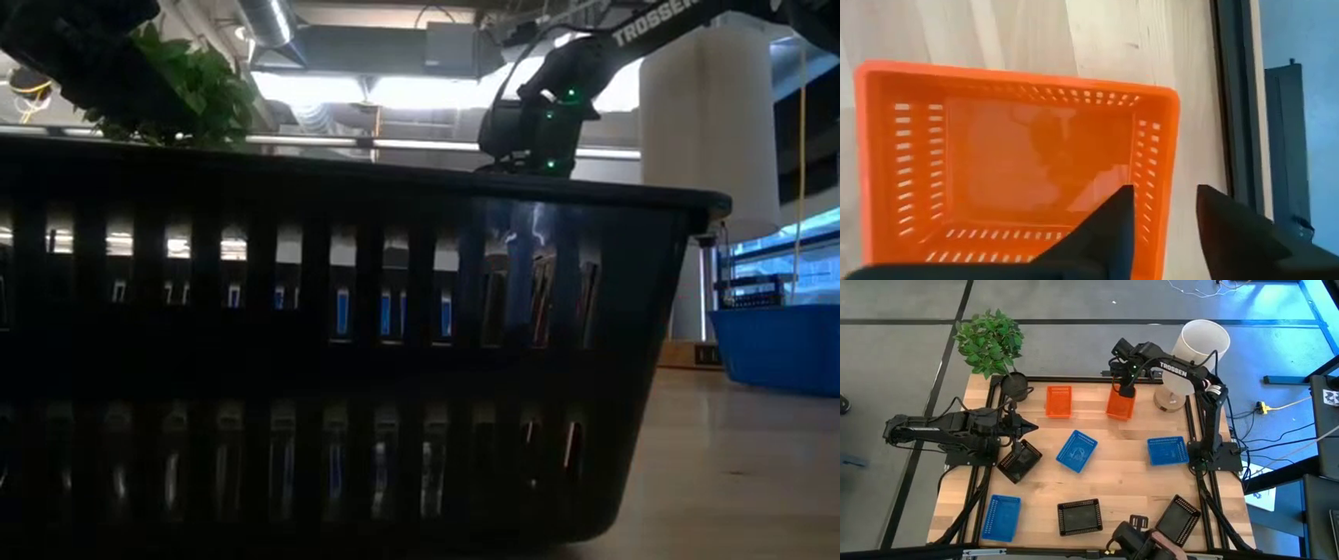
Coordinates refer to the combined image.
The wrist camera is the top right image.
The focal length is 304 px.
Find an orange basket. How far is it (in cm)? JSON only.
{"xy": [1012, 173], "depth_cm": 20.4}
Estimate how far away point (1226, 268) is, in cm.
8.0
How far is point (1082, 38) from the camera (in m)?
0.201
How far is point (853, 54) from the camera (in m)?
0.183
